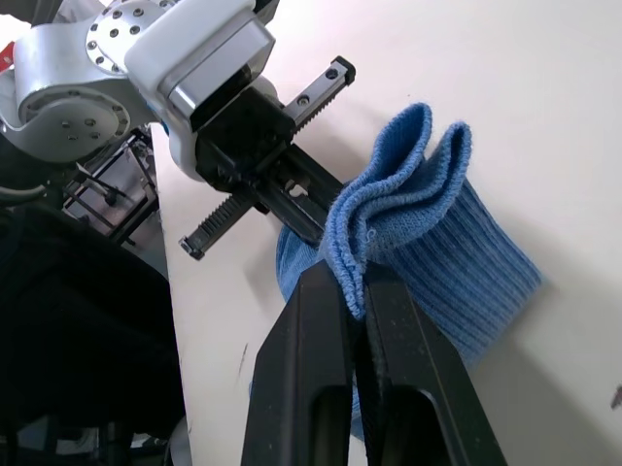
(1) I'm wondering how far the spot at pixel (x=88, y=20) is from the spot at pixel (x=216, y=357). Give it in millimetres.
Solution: 191
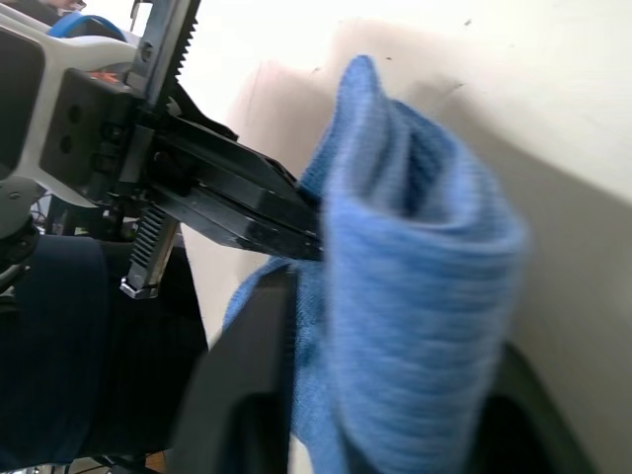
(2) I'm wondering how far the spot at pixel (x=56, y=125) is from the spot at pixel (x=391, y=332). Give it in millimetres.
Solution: 116
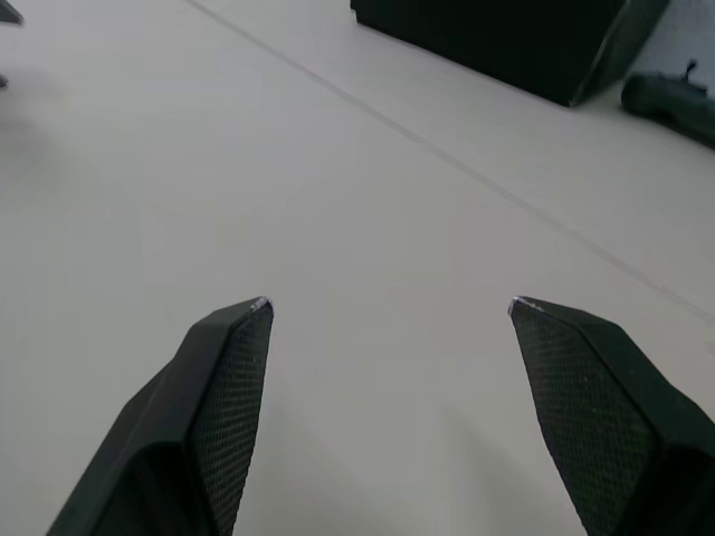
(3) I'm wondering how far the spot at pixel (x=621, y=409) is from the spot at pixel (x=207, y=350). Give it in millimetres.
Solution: 63
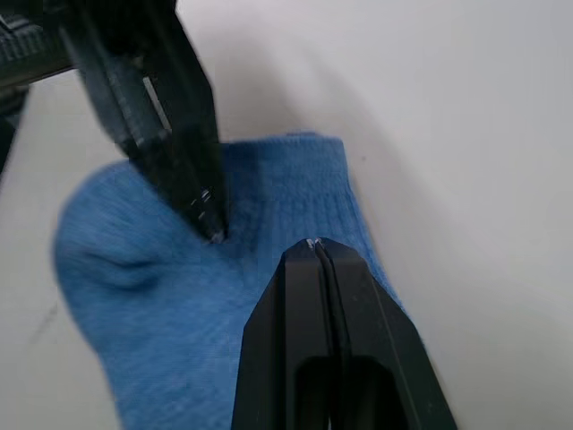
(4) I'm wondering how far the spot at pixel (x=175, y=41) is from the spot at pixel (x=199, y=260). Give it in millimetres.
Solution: 67
